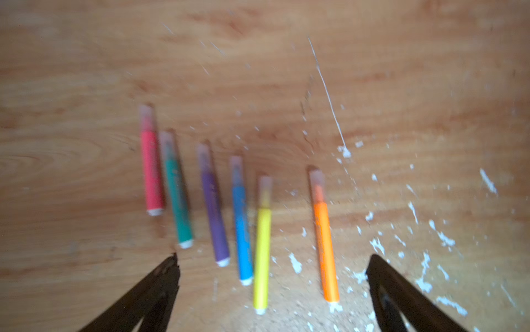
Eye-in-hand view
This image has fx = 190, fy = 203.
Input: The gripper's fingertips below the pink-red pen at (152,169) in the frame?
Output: yes
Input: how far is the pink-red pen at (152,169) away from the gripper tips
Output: 19.9 cm
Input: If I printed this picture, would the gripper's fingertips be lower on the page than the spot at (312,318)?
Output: no
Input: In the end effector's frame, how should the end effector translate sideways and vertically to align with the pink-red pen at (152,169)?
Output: 14.1 cm to the left; 2.4 cm down
